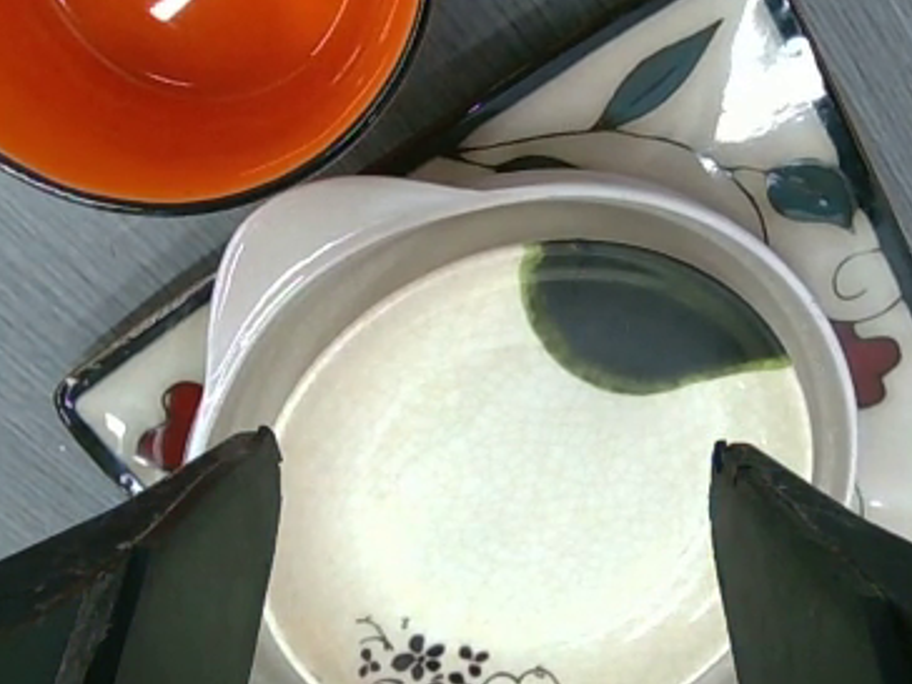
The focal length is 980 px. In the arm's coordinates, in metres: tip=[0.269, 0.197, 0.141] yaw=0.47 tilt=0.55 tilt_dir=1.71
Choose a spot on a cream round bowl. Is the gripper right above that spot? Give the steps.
Cream round bowl: at (331, 249)
Spot straight below the gripper: (426, 294)
Gap right in the image ≈ -0.022 m
Gap up in the image ≈ 0.012 m
Image right, in the arm's axes = (cos(yaw), sin(yaw)) = (cos(0.47), sin(0.47)) = (0.892, 0.453)
Image up, in the arm's axes = (-sin(yaw), cos(yaw)) = (-0.453, 0.892)
Move = gap right * image right + gap up * image up = -0.022 * (0.892, 0.453) + 0.012 * (-0.453, 0.892) = (-0.025, 0.001) m
New position = tip + move = (0.269, 0.197) + (-0.025, 0.001) = (0.244, 0.198) m
Length of the move = sqrt((-0.025)^2 + 0.001^2) = 0.025 m
Lined up (within 0.02 m)? 0.025 >= 0.02, so no
